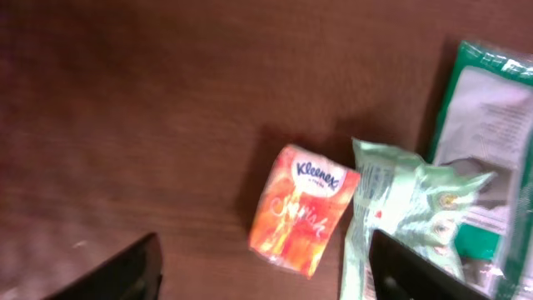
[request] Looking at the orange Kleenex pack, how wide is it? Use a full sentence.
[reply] The real width of the orange Kleenex pack is roughly 2.0 inches.
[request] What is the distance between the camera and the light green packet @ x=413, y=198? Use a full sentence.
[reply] Measured from the camera, the light green packet @ x=413, y=198 is 6.6 inches away.
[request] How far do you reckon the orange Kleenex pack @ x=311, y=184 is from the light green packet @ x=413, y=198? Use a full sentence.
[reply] The vector from the orange Kleenex pack @ x=311, y=184 to the light green packet @ x=413, y=198 has a length of 2.5 inches.
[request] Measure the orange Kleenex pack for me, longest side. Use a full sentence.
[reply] The real-world length of the orange Kleenex pack comes to approximately 3.1 inches.
